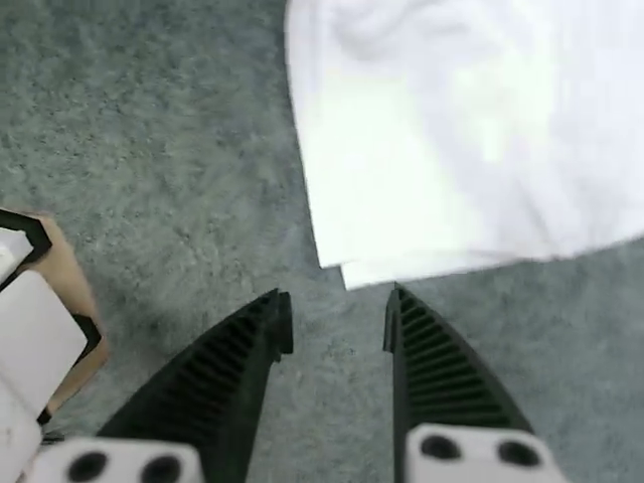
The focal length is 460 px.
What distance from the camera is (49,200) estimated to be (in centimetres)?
19.4

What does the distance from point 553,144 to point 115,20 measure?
6.98 inches

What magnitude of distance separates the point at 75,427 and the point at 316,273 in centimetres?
16.2

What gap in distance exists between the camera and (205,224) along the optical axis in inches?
7.92

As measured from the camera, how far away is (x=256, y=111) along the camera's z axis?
18.1 centimetres

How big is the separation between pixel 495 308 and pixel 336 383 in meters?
0.090

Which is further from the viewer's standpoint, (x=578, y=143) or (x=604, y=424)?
(x=604, y=424)

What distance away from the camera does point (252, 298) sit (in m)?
0.218

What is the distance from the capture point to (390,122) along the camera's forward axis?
0.184 metres

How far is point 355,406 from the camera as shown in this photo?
0.819 ft

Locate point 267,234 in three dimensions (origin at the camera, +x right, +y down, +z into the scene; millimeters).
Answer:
(-22, 0, 204)

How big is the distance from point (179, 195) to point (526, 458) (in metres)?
0.162

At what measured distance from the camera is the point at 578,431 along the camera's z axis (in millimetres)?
261

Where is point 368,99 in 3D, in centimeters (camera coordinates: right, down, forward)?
(2.1, -5.4, 18.0)

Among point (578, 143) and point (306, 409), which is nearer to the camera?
point (578, 143)

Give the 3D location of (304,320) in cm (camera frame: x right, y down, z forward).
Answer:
(-0.6, 4.2, 22.5)

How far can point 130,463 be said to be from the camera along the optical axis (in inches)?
2.77

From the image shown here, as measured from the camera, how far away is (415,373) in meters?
0.096

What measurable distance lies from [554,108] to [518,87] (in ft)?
0.059

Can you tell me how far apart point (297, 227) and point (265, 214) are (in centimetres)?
1.5

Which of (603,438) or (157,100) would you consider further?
(603,438)
